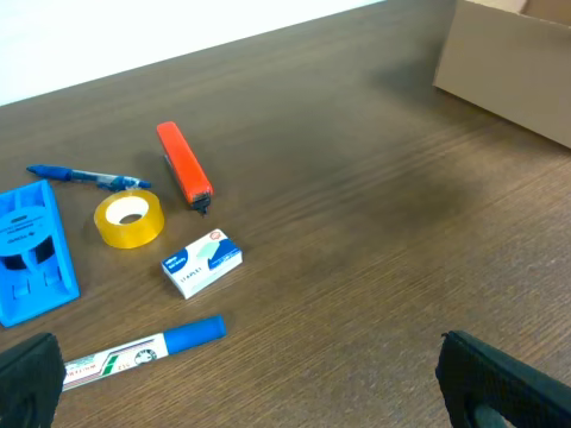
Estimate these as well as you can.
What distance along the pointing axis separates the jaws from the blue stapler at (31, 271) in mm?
169

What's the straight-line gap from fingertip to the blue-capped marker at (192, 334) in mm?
158

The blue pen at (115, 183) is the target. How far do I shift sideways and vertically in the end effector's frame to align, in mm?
133 left; 62 down

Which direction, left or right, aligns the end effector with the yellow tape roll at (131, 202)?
left

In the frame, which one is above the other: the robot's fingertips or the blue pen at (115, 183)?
the blue pen at (115, 183)

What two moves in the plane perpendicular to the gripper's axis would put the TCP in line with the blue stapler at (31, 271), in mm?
168 left; 93 down

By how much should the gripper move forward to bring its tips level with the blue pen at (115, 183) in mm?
271

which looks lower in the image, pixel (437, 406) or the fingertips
pixel (437, 406)

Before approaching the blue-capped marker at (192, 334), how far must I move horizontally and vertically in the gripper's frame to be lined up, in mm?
40 left; 102 down

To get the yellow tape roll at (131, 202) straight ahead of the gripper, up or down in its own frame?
down

